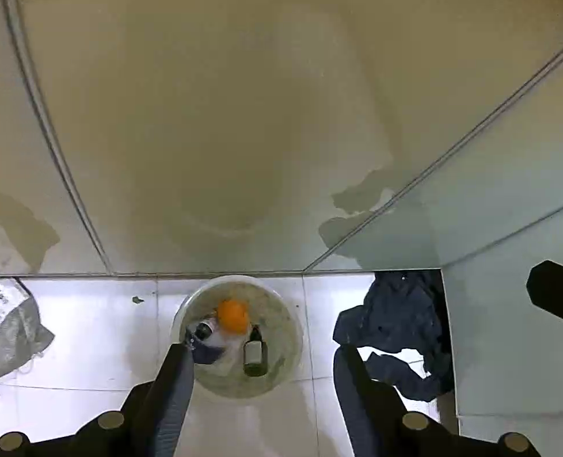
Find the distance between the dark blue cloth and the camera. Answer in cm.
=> Around 70.9 centimetres.
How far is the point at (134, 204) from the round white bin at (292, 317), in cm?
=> 26.7 centimetres or so.
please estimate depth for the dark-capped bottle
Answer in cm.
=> I'd estimate 53.7 centimetres.
